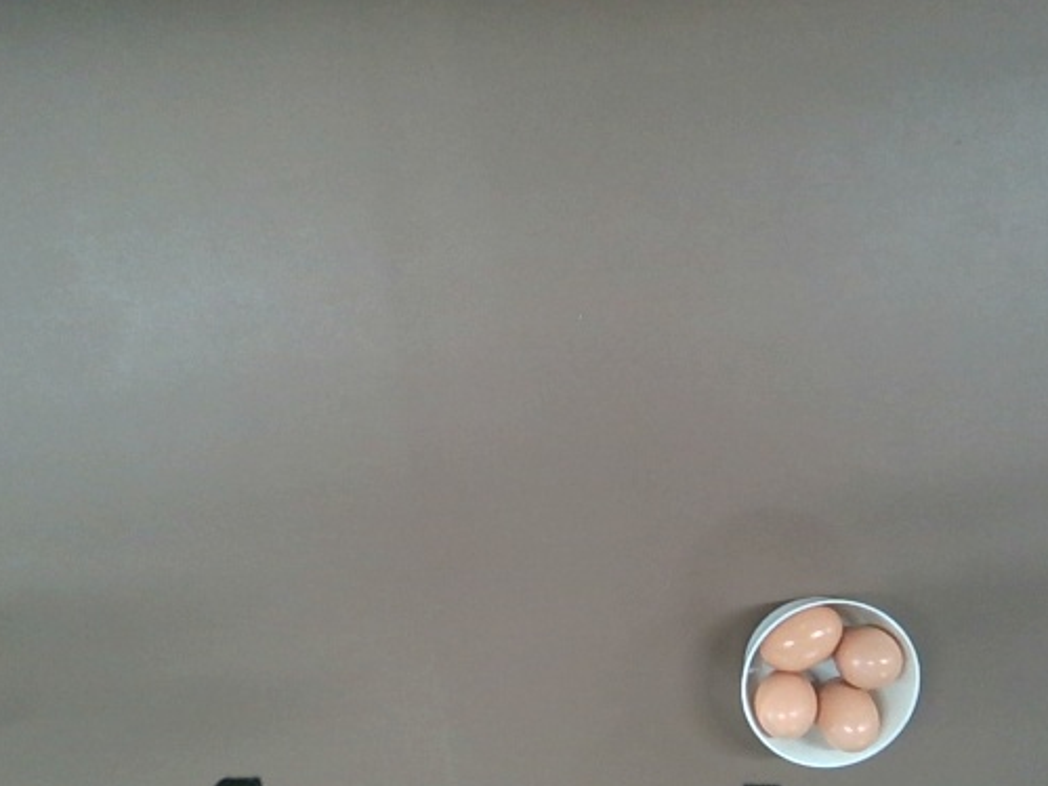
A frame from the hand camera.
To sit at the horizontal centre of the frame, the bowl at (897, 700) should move left.
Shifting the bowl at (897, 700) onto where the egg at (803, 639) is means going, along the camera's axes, 7 cm to the left, 4 cm up and 1 cm back.
